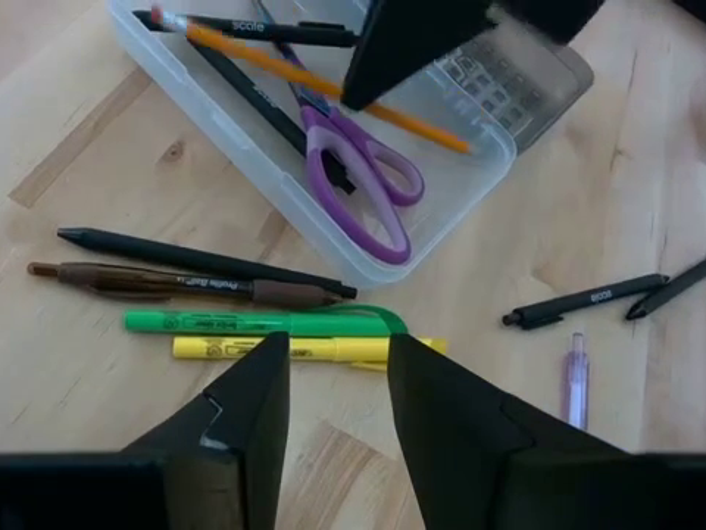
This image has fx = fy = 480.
Would tapping the purple pen seen at column 578, row 365 from the left move it closer to the middle of the image?
[1] yes
[2] no
Answer: 2
Of the purple pen seen at column 578, row 365 and the purple scissors, how many sit further right in the photo than the purple scissors: one or none?
[1] none
[2] one
Answer: 2
